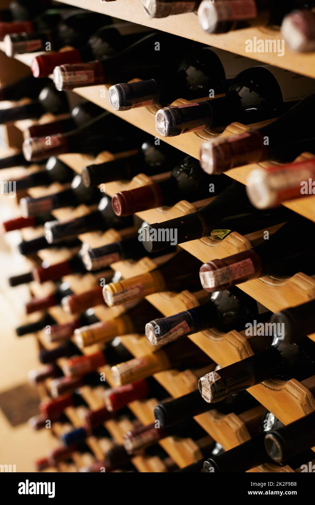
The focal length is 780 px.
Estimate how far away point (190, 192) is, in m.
0.883
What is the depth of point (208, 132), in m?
0.762
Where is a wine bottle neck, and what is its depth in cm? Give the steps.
Pixel: (240, 375)
Opposite edges: (201, 393), (281, 357)
Span in the image = √((281 − 201)² + (393 − 357)²) = 88 px
True span ≈ 8.8 cm
Depth = focal length × true span / span in the image = 780 × 8.8 / 88 = 78.0 cm
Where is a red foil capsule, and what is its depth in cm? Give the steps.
Pixel: (230, 270)
Opposite edges: (200, 280), (260, 261)
Span in the image = √((260 − 200)² + (280 − 261)²) = 63 px
True span ≈ 5.9 cm
Depth = focal length × true span / span in the image = 780 × 5.9 / 63 = 73.0 cm
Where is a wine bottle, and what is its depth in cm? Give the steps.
Pixel: (213, 221)
Opposite edges: (141, 237), (289, 211)
Span in the image = √((289 − 141)² + (237 − 211)²) = 150 px
True span ≈ 15.7 cm
Depth = focal length × true span / span in the image = 780 × 15.7 / 150 = 81.6 cm
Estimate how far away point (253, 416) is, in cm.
88.6
